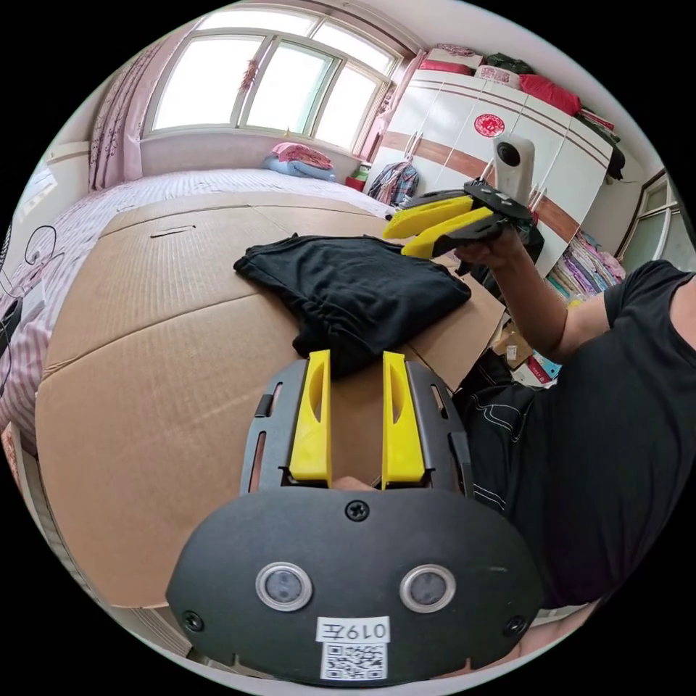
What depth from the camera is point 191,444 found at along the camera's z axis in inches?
5.29

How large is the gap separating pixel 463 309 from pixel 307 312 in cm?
44.2

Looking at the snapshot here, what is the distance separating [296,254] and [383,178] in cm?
272.9

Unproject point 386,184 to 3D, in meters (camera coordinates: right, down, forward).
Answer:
(0.446, -2.099, 2.038)

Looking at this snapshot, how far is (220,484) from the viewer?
0.125 metres

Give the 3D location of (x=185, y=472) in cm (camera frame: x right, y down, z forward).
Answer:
(-13.7, 10.0, 11.8)

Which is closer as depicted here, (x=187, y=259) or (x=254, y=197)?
(x=187, y=259)

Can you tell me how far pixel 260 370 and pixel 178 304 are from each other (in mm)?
165

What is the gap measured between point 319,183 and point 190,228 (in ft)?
5.772

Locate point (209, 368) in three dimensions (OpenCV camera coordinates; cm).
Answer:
(-14.9, 1.8, 18.5)

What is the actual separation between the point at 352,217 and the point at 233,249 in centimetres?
63.7

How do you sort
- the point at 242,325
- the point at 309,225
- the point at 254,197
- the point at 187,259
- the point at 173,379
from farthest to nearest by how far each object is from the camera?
1. the point at 254,197
2. the point at 309,225
3. the point at 187,259
4. the point at 242,325
5. the point at 173,379

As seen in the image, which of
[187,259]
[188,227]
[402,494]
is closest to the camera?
[402,494]

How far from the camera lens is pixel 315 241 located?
0.443 metres

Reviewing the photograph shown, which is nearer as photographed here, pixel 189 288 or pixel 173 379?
pixel 173 379

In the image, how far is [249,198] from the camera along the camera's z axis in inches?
25.43

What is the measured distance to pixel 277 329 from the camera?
25.0 cm

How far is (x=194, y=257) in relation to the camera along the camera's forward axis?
29.3 cm

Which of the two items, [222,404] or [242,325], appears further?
[242,325]

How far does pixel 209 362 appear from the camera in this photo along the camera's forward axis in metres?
0.189

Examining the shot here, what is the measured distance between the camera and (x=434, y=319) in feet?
1.307

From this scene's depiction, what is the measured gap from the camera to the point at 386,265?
46.7 cm

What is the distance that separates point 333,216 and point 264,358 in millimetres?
748
